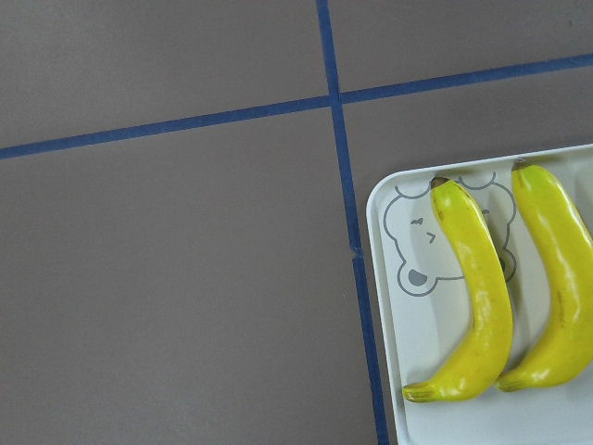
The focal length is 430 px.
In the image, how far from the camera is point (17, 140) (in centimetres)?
39.6

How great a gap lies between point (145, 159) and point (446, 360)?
32.4 centimetres

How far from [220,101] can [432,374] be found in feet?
1.01

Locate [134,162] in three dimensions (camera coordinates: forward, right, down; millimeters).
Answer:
(391, -147, -56)

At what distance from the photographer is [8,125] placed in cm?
39.6

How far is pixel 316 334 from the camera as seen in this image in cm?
38.9

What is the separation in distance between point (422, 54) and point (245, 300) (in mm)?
267

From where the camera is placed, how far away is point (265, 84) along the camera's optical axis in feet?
1.25

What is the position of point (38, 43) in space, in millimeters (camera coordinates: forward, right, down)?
(391, -236, -166)

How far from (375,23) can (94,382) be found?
41.3 cm

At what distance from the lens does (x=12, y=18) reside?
391 millimetres

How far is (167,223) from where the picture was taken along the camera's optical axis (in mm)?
392

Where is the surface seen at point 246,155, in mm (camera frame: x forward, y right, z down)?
(385, -45, -62)

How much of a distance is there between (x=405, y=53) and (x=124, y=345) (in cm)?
36.4

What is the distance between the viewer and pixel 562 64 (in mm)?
366

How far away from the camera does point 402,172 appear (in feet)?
1.20

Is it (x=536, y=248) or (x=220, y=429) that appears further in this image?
(x=220, y=429)

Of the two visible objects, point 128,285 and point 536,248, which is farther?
point 128,285

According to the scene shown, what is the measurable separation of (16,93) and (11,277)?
17.1 cm

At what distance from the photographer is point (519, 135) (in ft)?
1.22
